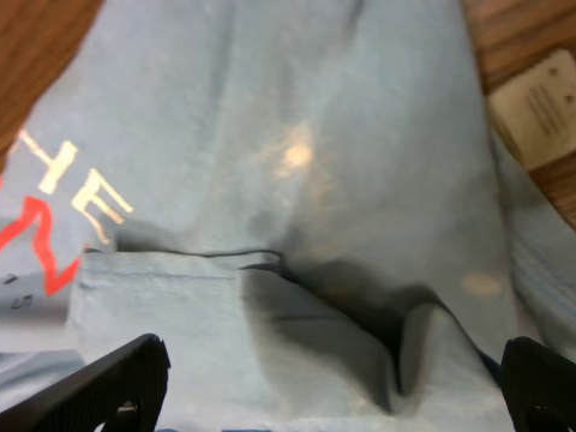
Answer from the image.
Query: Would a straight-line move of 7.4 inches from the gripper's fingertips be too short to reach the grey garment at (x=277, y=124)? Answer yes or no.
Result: no
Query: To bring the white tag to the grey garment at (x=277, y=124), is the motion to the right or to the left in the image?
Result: left
